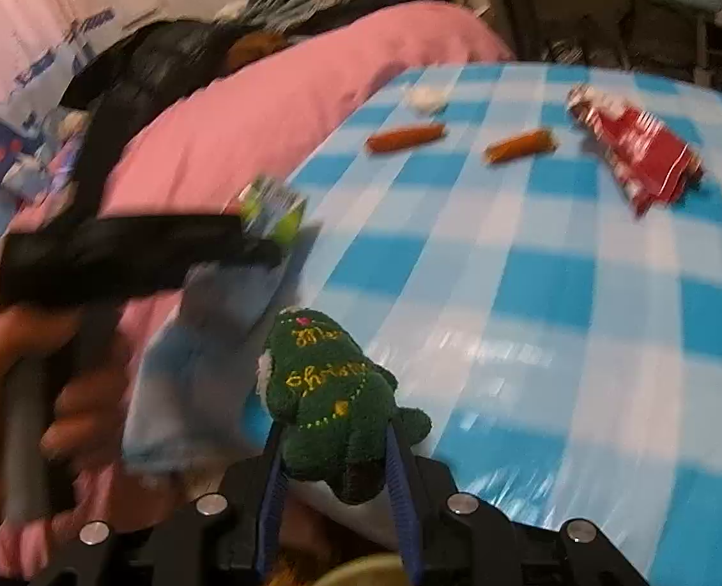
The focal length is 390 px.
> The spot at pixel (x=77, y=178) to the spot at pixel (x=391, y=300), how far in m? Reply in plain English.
From the spot at pixel (x=77, y=178) to the spot at pixel (x=391, y=300) it is 0.180 metres.
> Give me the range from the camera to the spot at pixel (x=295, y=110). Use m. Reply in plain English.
Measured from the camera, the spot at pixel (x=295, y=110) is 0.440 metres away.
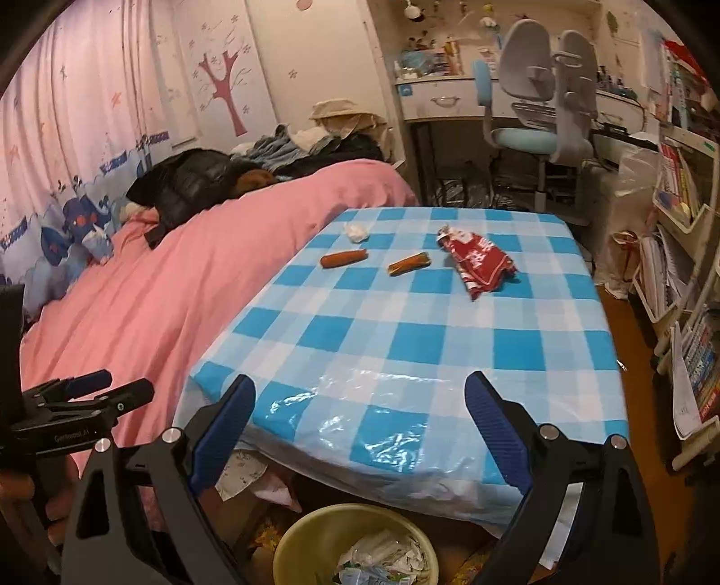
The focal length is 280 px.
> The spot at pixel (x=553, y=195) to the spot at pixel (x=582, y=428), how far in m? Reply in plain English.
From the spot at pixel (x=553, y=195) to the spot at pixel (x=582, y=428) it is 1.446 metres.
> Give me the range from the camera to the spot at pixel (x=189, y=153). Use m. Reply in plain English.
Measured from the camera, the spot at pixel (x=189, y=153) is 1.002 metres away.
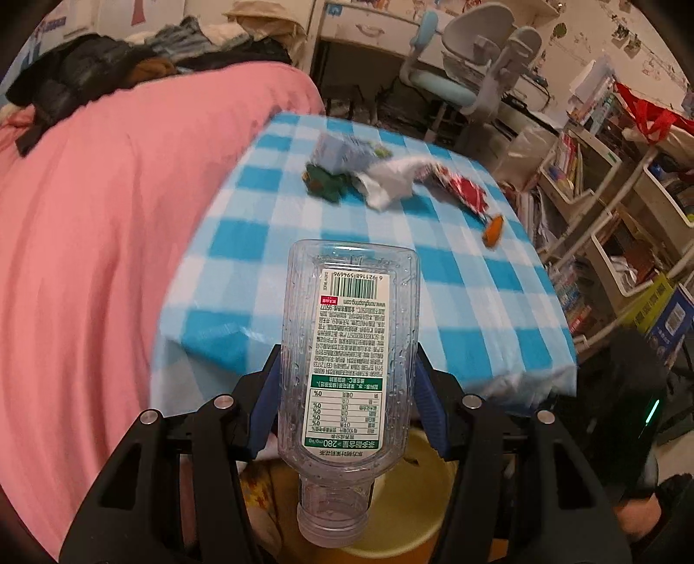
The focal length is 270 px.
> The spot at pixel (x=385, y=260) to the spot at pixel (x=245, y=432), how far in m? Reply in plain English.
From the spot at pixel (x=385, y=260) to the spot at pixel (x=245, y=432) it is 0.088 metres.
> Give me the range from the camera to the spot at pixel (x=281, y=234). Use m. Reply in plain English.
Measured from the camera, the spot at pixel (x=281, y=234) is 0.266 metres away.
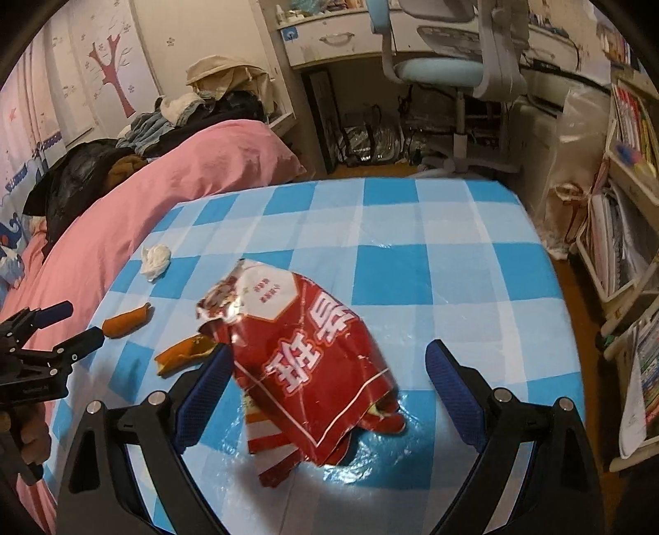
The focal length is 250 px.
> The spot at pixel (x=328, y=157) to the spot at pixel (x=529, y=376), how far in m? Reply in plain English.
From the spot at pixel (x=328, y=157) to the spot at pixel (x=529, y=376) it is 1.246 metres.
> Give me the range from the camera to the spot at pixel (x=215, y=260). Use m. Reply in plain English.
Measured from the camera, the spot at pixel (x=215, y=260) is 0.235 metres away.
